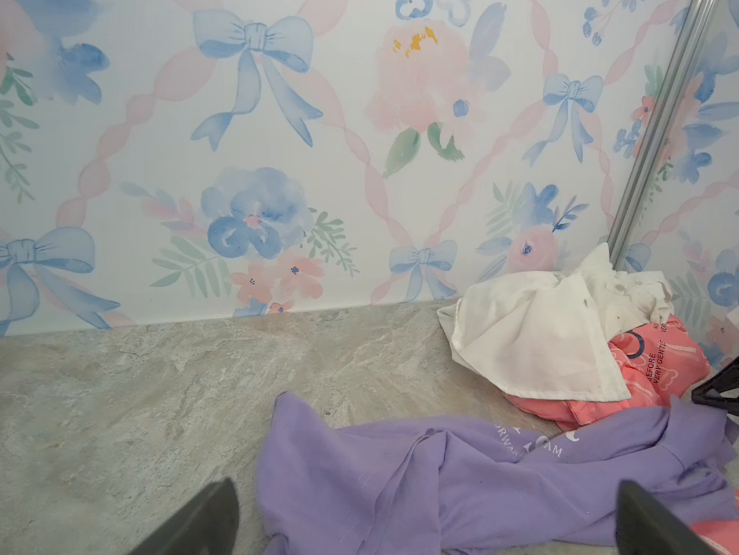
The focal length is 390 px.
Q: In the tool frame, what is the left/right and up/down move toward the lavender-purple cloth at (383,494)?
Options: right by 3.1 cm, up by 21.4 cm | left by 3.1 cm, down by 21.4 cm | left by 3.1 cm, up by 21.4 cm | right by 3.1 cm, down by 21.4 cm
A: left by 3.1 cm, down by 21.4 cm
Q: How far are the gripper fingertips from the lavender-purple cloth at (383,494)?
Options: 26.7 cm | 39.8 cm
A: 26.7 cm
